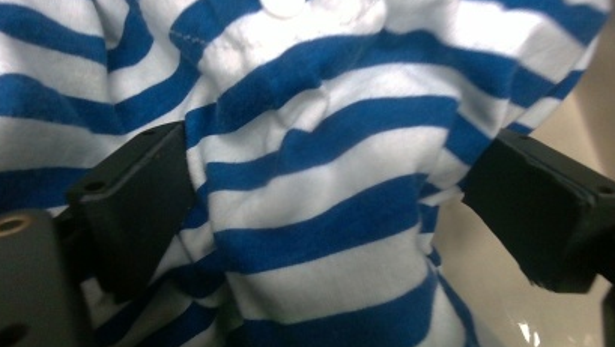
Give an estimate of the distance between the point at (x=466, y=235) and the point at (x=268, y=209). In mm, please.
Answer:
75 mm
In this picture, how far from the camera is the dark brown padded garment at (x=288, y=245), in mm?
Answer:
can't see any dark brown padded garment
